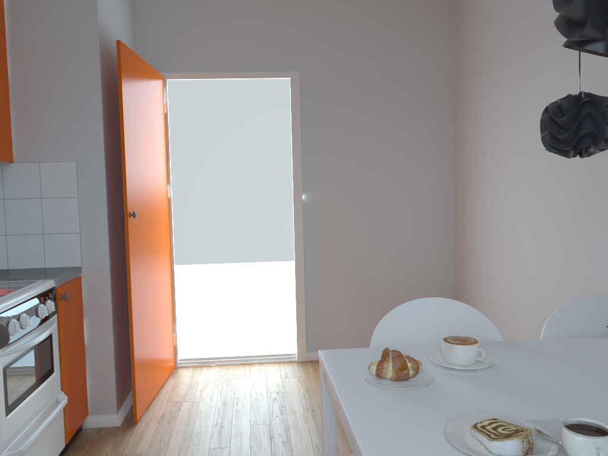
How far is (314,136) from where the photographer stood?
3.73m

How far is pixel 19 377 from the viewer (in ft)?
6.60

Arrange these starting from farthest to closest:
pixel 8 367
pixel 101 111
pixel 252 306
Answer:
pixel 252 306 > pixel 101 111 > pixel 8 367

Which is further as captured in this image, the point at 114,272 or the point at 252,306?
the point at 252,306

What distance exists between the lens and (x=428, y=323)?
1.73 meters

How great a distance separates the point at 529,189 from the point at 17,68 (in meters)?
2.74

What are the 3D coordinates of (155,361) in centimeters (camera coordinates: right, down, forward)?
(-81, 85, 321)

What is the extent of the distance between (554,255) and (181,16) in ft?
9.09

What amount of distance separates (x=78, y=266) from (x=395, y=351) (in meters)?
1.98

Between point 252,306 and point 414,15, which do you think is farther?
point 252,306

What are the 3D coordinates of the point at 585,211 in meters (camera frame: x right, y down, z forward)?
(1.32, -0.05, 2.34)

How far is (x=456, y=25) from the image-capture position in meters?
3.71

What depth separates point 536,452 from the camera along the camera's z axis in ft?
3.00

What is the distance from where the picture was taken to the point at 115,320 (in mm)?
2858

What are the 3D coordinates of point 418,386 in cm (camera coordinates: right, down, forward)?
(30, 38, 122)

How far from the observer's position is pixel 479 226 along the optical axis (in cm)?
343

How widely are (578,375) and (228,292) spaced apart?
11073 millimetres

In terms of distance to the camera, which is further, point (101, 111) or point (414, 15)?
point (414, 15)

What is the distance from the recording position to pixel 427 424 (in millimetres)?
1035

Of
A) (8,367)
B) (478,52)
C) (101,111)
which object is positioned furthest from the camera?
(478,52)

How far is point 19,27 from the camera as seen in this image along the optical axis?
2.67m

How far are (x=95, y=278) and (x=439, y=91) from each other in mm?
2627

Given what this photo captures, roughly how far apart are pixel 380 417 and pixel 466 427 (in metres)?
0.17
